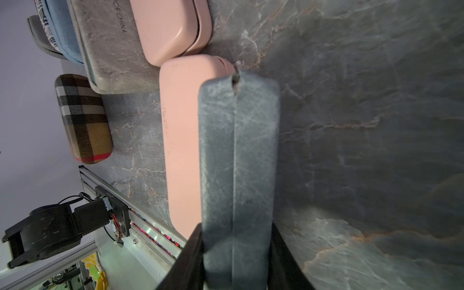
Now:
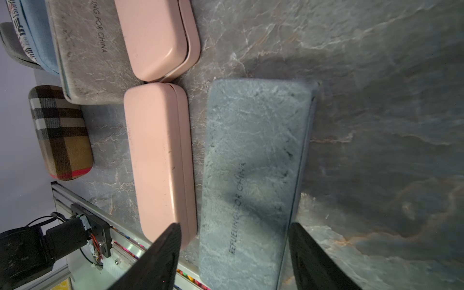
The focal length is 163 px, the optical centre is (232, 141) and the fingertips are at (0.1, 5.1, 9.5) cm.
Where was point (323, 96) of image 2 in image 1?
[346, 74]
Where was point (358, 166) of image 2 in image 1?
[384, 154]
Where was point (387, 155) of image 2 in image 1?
[422, 142]
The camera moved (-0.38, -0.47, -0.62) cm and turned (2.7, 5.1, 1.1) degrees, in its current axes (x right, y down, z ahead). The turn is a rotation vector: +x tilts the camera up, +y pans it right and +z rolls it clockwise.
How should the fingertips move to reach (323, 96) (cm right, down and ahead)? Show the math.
Match in image 1: (346, 74)
Lens distortion: small, but non-square pixels can throw off triangulation
Depth ≈ 10.4 cm
Right of the camera ≈ 5.8 cm
Down from the camera ≈ -2.7 cm
From the fingertips = (right, down, depth) - fingertips = (5.8, -2.7, 10.4) - (0.1, 5.1, 9.5) = (5.7, -7.8, 0.9) cm
Would closing now pinch that exact spot? no
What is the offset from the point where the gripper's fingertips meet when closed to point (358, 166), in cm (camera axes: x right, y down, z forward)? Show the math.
Match in image 1: (384, 154)
Lens distortion: small
With the camera's turn undone = (384, 154) rotated by (-2.7, -5.1, -1.1) degrees = (360, 158)
Shift in y = 158 - 166 = -8 px, too small to triangulate
Depth ≈ 10.0 cm
Right of the camera = (x - centre x) * depth / focal length = (358 - 232) * 10.0 / 163 = 7.7 cm
Down from the camera = (y - centre y) * depth / focal length = (166 - 141) * 10.0 / 163 = 1.5 cm
From the fingertips = (right, down, depth) - fingertips = (7.7, 1.5, 10.0) - (0.1, 5.1, 9.5) = (7.6, -3.6, 0.5) cm
Would closing now pinch that exact spot? no
